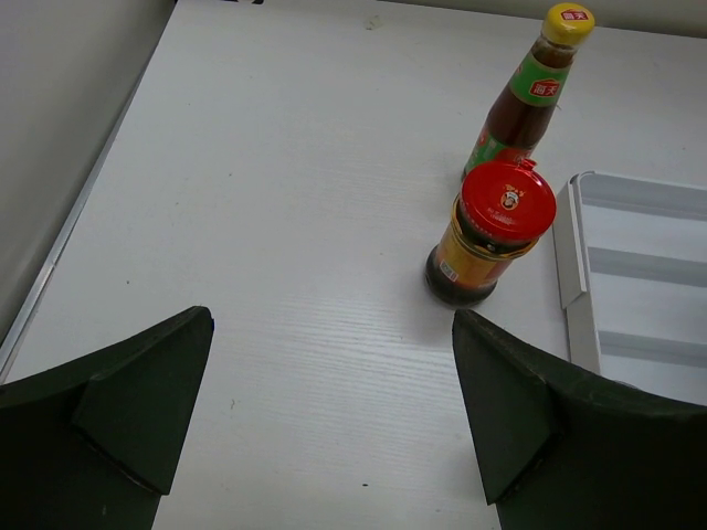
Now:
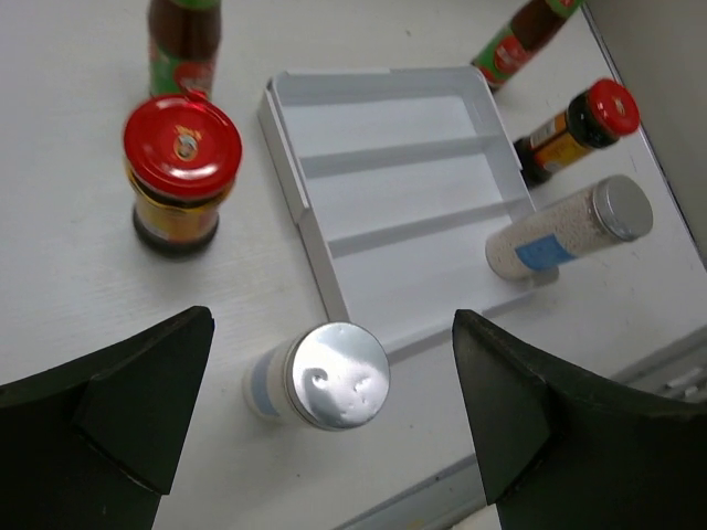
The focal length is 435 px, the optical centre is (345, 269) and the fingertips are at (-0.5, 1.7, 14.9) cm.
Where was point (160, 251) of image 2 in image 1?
[440, 293]
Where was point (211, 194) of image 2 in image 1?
[520, 242]
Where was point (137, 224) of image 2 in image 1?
[431, 266]
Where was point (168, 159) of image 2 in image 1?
[494, 206]
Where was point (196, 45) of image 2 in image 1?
[520, 137]
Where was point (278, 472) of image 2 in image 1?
out of view
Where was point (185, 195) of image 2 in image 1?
[499, 237]
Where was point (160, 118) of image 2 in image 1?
[495, 175]
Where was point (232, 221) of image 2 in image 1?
[505, 289]
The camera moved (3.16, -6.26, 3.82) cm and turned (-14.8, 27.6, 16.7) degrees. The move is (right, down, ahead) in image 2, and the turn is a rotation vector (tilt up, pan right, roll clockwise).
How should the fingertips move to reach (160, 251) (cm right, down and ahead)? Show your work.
In image 1: (440, 293)
Lens distortion: small
Without the rotation = (440, 293) rotated by (14.8, -27.6, -16.7) degrees = (213, 181)
Parallax in y = 181 − 251 = -70 px
Pixels from centre = 181 − 269 = -88 px
Depth = (focal length × move down − pixels from centre × move ahead) ÷ parallax = (435 × (-6.26) − (-88) × 3.82) ÷ (-70) = (-2723.1 − (-336.16)) ÷ (-70) = -2386.94 ÷ (-70) = 34.1 cm
Right of the camera = (x − centre x) × depth ÷ focal length = (160 − 345) × 34.1 ÷ 435 = -14.5 cm
Down from the camera = (y − centre y) × depth ÷ focal length = (251 − 269) × 34.1 ÷ 435 = -1.4 cm
Offset = (right, down, depth) − fingertips = (-14.5, -1.4, 34.1) − (-0.5, 1.7, 14.9) = (-14.0, -3.1, 19.2) cm
Would the fingertips close on that exact spot? no
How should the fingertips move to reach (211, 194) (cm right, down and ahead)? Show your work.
In image 1: (520, 242)
Lens distortion: small
Without the rotation = (520, 242) rotated by (14.8, -27.6, -16.7) degrees = (275, 110)
Parallax in y = 110 − 194 = -84 px
Pixels from centre = 110 − 269 = -159 px
Depth = (focal length × move down − pixels from centre × move ahead) ÷ parallax = (435 × (-6.26) − (-159) × 3.82) ÷ (-84) = (-2723.1 − (-607.38)) ÷ (-84) = -2115.72 ÷ (-84) = 25.2 cm
Right of the camera = (x − centre x) × depth ÷ focal length = (211 − 345) × 25.2 ÷ 435 = -7.8 cm
Down from the camera = (y − centre y) × depth ÷ focal length = (194 − 269) × 25.2 ÷ 435 = -4.3 cm
Offset = (right, down, depth) − fingertips = (-7.8, -4.3, 25.2) − (-0.5, 1.7, 14.9) = (-7.3, -6.0, 10.3) cm
Would the fingertips close on that exact spot? no
